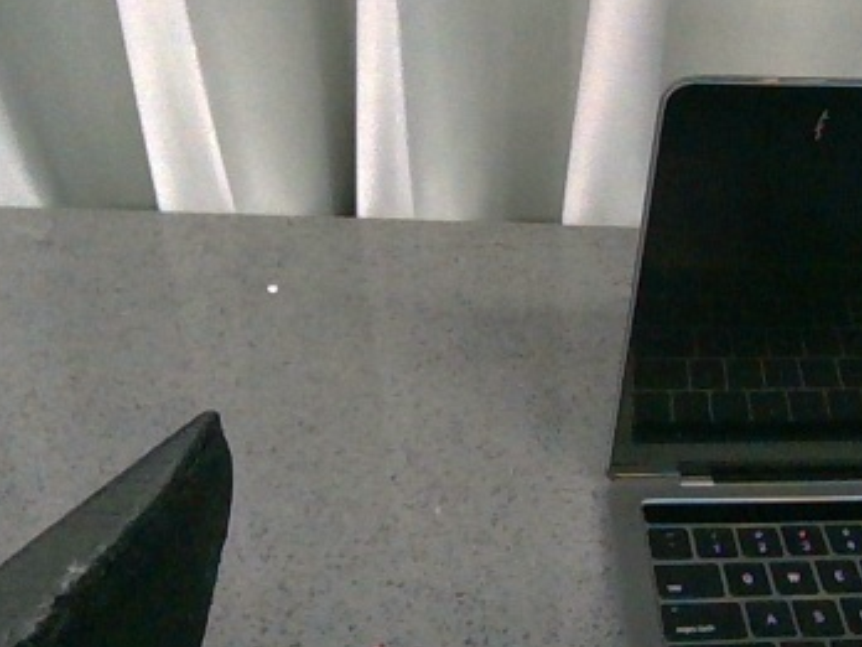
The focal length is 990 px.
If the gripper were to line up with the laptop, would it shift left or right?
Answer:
right
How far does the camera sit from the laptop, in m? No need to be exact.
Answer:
approximately 0.39 m
